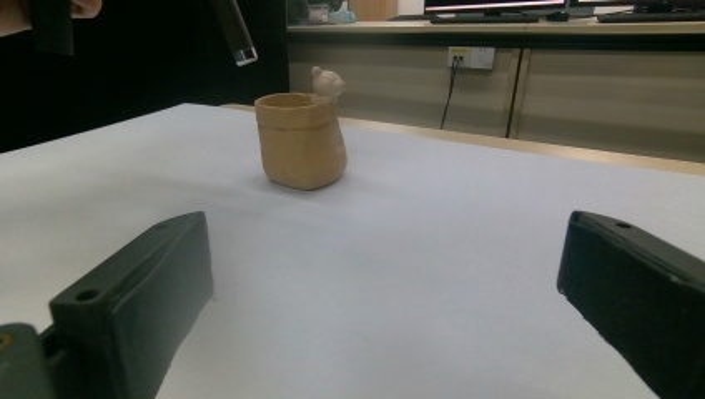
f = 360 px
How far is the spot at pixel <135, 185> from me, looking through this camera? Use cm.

About 36.9cm

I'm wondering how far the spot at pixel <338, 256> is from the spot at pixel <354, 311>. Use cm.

About 5.3cm

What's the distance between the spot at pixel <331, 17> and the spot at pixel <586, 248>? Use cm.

About 223.8cm

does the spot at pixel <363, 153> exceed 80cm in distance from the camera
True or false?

False

